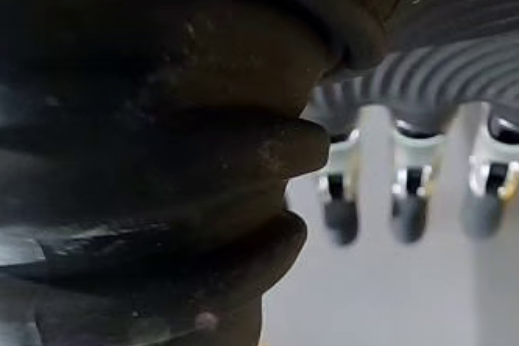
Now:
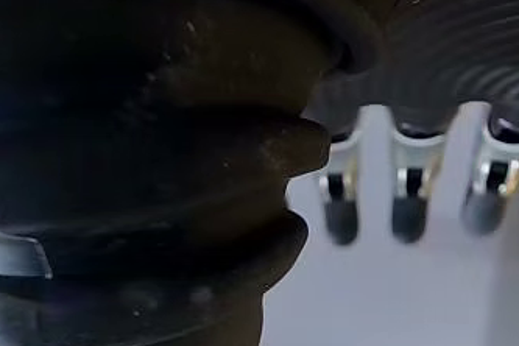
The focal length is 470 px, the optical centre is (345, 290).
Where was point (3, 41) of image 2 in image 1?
on the gripper
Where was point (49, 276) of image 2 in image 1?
on the gripper
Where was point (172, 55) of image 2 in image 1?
on the gripper
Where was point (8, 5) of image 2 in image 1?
on the gripper
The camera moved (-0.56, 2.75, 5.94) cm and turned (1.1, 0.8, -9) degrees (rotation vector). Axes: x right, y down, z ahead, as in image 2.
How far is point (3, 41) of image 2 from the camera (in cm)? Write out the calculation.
Same point in image 1: it moves with the camera, so can't triangulate
Estimated depth ≈ 3.8 cm
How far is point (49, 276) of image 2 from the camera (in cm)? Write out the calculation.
Same point in image 1: it moves with the camera, so can't triangulate
Estimated depth ≈ 4.9 cm
